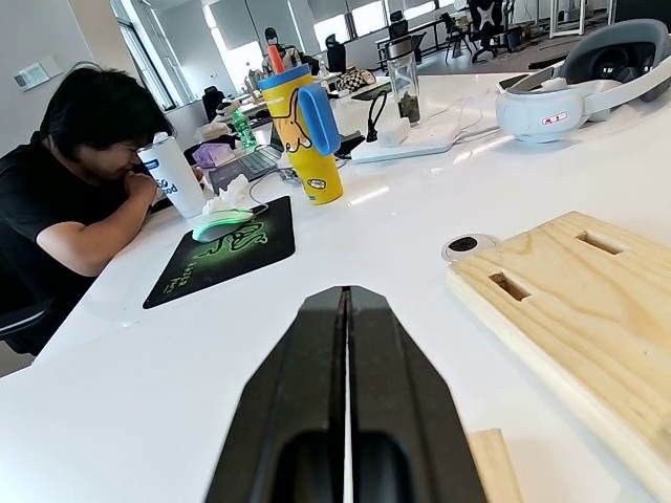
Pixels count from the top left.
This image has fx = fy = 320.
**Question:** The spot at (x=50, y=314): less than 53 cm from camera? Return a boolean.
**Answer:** false

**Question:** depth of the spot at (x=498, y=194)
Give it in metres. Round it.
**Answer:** 0.42 m

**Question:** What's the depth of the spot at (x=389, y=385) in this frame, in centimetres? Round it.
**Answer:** 6 cm

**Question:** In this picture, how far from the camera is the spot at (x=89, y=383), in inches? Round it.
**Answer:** 14 in

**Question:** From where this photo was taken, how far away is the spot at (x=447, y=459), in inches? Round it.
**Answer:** 2 in

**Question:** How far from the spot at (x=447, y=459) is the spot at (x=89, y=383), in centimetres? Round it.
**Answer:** 45 cm

